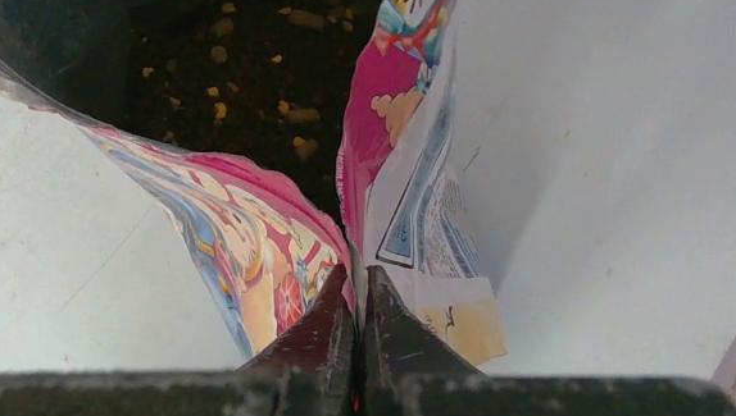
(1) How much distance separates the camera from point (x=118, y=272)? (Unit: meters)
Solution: The depth is 0.43 m.
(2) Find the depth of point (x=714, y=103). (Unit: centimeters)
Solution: About 47 cm from the camera.
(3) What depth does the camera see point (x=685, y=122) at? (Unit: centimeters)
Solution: It's roughly 47 cm from the lens.
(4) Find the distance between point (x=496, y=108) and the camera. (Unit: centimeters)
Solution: 46 cm, roughly.
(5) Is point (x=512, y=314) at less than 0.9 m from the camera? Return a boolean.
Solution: True
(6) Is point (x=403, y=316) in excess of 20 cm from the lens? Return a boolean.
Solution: False
